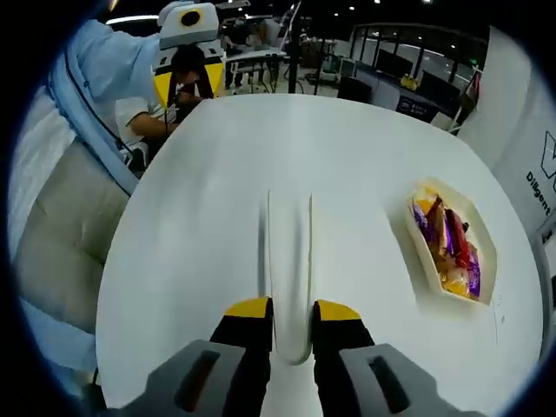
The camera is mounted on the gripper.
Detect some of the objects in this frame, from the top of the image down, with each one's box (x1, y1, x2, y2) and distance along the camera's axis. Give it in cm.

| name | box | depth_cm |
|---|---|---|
| black computer monitor | [337, 76, 372, 103] | 203.4 |
| white desk | [96, 95, 542, 416] | 17.0 |
| red wrapped snack | [426, 195, 443, 224] | 17.5 |
| yellow wrapped snack | [414, 199, 433, 215] | 20.2 |
| purple wrapped snack | [413, 202, 434, 242] | 16.6 |

